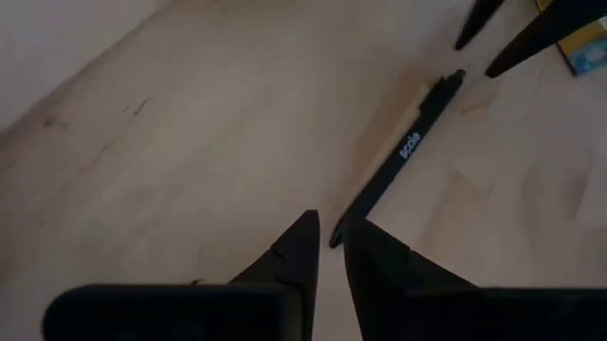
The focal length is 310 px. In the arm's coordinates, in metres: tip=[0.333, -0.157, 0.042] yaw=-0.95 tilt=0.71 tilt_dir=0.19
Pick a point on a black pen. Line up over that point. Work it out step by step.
Black pen: pixel (448, 85)
Spot straight below the gripper: (294, 236)
Error right in the picture ≈ 0.099 m
Error up in the picture ≈ 0.097 m
Picture right, in the arm's axes = (cos(yaw), sin(yaw)) = (cos(-0.95), sin(-0.95)) = (0.582, -0.813)
Picture up, in the arm's axes = (-sin(yaw), cos(yaw)) = (0.813, 0.582)
Move = error right * picture right + error up * picture up = 0.099 * (0.582, -0.813) + 0.097 * (0.813, 0.582) = (0.136, -0.024) m
Goal = tip + move = (0.333, -0.157) + (0.136, -0.024) = (0.469, -0.181) m
Distance to move = sqrt(0.136^2 + (-0.024)^2) = 0.138 m
Already lined up (within 0.02 m)? 0.138 >= 0.02, so no
